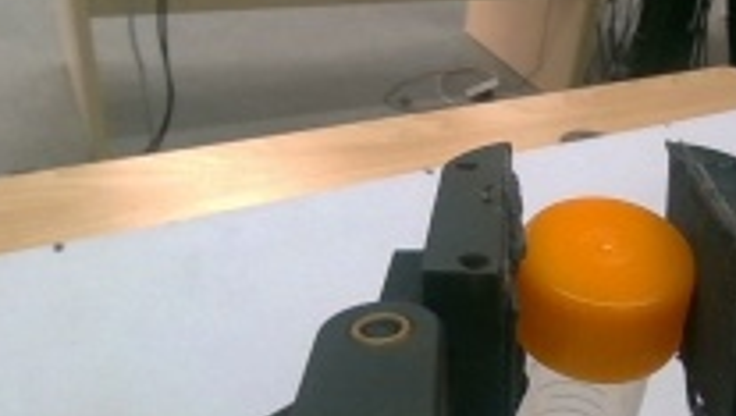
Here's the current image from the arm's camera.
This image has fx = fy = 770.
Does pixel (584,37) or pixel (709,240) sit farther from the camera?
pixel (584,37)
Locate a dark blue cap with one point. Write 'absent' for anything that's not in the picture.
absent
